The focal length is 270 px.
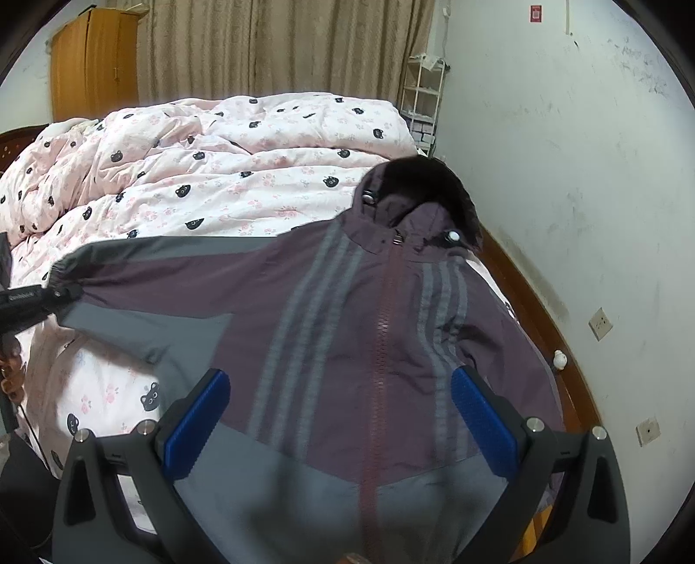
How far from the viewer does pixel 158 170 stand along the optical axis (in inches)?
17.88

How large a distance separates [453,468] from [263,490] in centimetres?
15.1

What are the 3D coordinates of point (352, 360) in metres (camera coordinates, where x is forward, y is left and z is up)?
(0.220, -0.010, -0.058)

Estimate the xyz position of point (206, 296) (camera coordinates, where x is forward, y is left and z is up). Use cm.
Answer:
(26.3, 14.4, -0.6)

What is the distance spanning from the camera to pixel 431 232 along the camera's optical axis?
1.091ft

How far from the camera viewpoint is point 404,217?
14.08 inches

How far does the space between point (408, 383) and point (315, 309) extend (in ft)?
0.356

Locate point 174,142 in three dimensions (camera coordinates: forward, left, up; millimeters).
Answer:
(494, 411, 371)

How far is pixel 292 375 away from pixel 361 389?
0.190ft

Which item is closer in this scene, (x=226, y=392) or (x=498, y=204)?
(x=226, y=392)

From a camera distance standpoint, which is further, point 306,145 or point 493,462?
point 306,145

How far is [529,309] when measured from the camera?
976 millimetres

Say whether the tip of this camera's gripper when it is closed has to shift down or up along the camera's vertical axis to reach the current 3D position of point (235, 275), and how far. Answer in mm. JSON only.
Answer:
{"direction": "up", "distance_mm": 54}

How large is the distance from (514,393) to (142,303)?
1.362ft

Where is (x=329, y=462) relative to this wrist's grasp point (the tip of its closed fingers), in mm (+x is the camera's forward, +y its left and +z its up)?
(42, 9, -91)

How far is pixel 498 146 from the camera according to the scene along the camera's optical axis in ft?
3.495

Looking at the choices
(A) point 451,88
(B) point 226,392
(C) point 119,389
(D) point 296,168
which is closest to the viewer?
(B) point 226,392

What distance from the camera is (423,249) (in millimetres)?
308

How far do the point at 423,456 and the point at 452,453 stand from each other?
26mm

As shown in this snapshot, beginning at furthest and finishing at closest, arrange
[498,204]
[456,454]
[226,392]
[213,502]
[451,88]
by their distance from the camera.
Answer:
[451,88] > [498,204] > [456,454] > [213,502] > [226,392]

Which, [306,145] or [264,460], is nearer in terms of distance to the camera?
[264,460]

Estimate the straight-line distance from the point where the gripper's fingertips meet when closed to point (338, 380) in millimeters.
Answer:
90

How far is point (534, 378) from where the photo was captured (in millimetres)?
221

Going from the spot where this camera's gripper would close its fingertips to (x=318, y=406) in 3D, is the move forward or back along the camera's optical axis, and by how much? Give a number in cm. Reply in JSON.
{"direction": "forward", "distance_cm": 6.9}

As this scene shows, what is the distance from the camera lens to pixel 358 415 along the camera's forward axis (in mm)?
194

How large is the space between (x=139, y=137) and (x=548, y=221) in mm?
1427

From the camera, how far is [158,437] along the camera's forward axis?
2.31 inches
